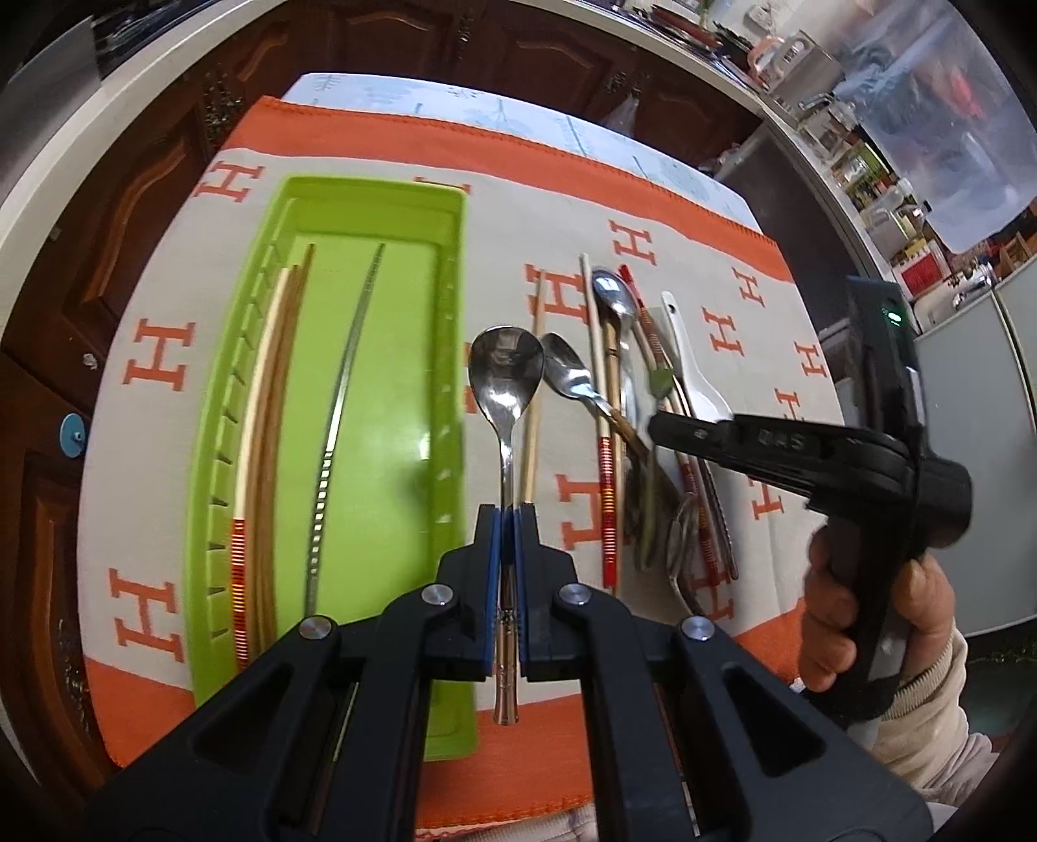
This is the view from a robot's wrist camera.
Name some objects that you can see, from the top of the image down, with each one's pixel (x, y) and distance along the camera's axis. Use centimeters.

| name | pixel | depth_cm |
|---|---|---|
| clear plastic bag | [621, 120] | 75.5 |
| wooden chopstick | [613, 377] | 25.9 |
| wooden chopstick | [531, 422] | 22.9 |
| wooden chopstick | [606, 463] | 23.4 |
| green plastic tray | [395, 502] | 19.0 |

